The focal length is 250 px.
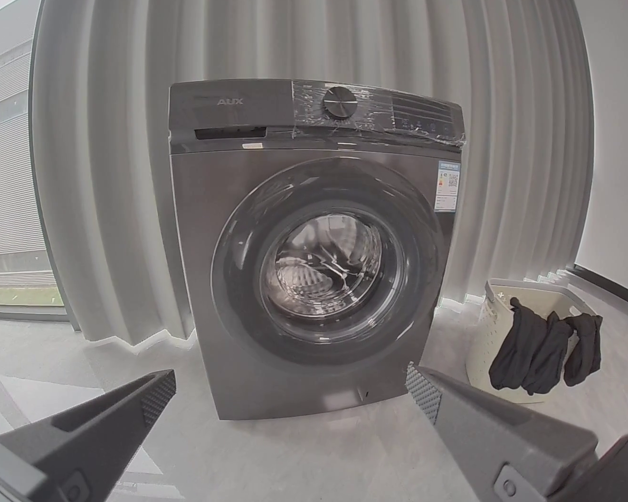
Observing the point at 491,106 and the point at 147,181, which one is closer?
the point at 147,181

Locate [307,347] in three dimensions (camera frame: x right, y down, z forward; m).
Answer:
(-0.012, 0.214, 0.526)

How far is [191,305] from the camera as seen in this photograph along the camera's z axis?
1.508 feet

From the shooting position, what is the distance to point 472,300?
4.291 feet

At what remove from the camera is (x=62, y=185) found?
59.6cm

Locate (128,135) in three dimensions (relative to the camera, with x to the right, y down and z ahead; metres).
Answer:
(-0.617, -0.395, 0.646)

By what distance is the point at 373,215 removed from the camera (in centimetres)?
46.1

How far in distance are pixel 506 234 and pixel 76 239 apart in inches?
82.59

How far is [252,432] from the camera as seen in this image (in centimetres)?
58.8

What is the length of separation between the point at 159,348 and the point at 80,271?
454 millimetres

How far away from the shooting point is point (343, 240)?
55.1 centimetres

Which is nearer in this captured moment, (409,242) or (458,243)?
(409,242)

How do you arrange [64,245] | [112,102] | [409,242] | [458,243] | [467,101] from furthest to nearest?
[458,243], [467,101], [64,245], [112,102], [409,242]

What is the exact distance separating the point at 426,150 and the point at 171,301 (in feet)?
3.114

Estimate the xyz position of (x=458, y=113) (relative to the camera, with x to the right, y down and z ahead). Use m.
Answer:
(0.317, -0.293, 0.454)

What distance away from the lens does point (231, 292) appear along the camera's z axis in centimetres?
43.2

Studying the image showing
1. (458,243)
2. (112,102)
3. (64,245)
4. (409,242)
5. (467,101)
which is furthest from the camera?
(458,243)

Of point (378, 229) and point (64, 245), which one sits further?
point (64, 245)

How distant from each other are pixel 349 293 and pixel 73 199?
0.995m

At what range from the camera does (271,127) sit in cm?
37.8

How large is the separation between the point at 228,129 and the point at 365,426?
2.685 ft

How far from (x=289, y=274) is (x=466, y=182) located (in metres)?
1.026

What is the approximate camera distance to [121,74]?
0.557 metres
